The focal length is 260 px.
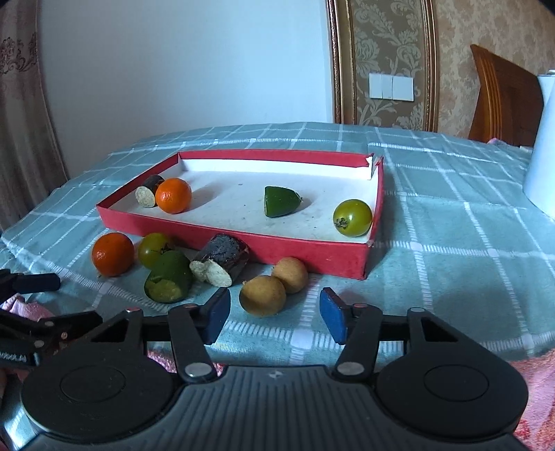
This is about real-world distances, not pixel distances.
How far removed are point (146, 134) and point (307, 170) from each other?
84.5cm

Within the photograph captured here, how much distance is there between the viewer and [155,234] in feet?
0.690

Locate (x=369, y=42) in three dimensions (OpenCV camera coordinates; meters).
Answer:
(0.305, -0.612, 0.633)

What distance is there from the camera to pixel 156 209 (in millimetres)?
306

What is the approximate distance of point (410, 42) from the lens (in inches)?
24.28

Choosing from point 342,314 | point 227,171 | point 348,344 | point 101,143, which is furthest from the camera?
point 101,143

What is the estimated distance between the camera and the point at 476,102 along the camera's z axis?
0.745 metres

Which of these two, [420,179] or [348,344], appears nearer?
[348,344]

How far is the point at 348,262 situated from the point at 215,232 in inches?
4.09

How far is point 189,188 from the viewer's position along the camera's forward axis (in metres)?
0.287

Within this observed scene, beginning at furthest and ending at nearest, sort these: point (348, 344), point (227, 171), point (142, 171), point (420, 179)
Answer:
point (142, 171) > point (227, 171) > point (420, 179) > point (348, 344)

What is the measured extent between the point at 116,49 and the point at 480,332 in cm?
122.8

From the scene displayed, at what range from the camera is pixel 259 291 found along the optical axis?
156 millimetres

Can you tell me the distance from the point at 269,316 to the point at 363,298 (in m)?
0.067

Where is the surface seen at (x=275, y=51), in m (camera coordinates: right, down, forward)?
(0.002, -0.619, 0.738)

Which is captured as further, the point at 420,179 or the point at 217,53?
the point at 217,53

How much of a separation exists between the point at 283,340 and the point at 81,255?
25.3 centimetres

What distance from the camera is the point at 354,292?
0.584 feet

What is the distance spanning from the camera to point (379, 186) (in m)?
0.247

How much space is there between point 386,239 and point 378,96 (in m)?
0.735

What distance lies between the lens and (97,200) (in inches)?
14.52

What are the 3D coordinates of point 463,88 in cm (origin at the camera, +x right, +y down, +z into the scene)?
(76.7, -58.1, 72.5)

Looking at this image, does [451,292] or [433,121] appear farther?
[433,121]
